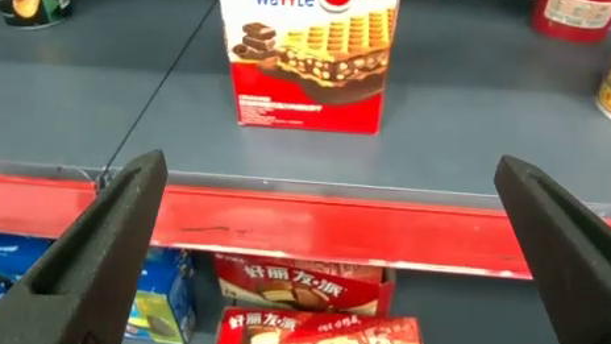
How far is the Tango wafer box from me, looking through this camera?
10.1 in

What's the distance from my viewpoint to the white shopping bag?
not in view

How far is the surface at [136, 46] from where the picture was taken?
15.5 in

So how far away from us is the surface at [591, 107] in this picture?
13.0 in

